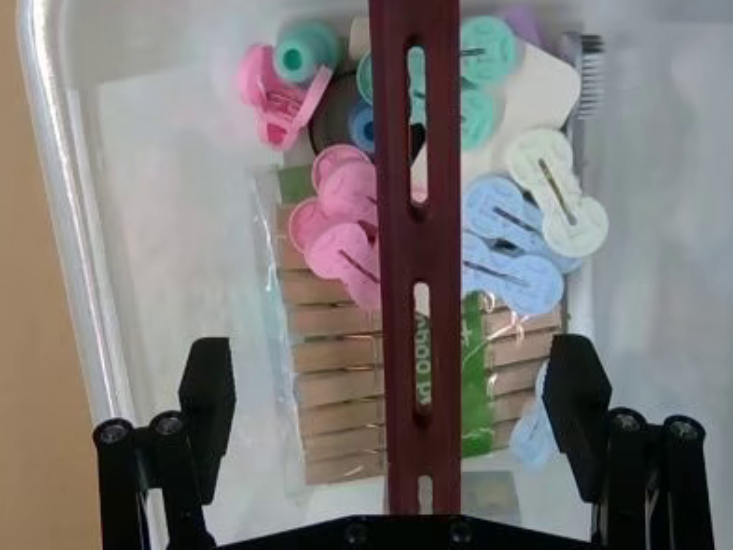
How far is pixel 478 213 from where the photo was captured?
0.970 feet

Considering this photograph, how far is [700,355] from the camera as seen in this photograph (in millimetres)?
339

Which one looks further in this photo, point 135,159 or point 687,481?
point 135,159

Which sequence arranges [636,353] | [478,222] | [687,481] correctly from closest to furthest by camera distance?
1. [687,481]
2. [478,222]
3. [636,353]

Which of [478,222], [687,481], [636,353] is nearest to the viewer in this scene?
[687,481]

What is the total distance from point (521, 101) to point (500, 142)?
18 mm

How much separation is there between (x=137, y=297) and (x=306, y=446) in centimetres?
10.4

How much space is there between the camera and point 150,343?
343mm

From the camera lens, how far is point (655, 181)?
32.0 centimetres

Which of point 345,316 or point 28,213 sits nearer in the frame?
point 345,316

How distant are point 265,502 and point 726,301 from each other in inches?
9.30

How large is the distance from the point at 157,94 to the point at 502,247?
15.5cm

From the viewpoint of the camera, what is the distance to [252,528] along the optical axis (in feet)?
1.205

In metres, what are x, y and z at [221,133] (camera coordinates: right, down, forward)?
(-0.061, -0.060, 0.307)

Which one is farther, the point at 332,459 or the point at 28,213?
the point at 28,213

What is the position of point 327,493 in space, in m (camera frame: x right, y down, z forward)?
(-0.019, 0.106, 0.354)

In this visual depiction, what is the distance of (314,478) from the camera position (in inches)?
13.13

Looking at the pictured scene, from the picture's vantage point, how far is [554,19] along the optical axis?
30.4 centimetres

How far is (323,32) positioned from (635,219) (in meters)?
0.157

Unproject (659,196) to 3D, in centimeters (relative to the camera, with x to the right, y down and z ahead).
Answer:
(12.7, -3.4, 32.2)

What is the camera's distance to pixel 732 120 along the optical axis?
1.008 ft

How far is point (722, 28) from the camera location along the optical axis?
0.298 metres

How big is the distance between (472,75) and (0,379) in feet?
1.086
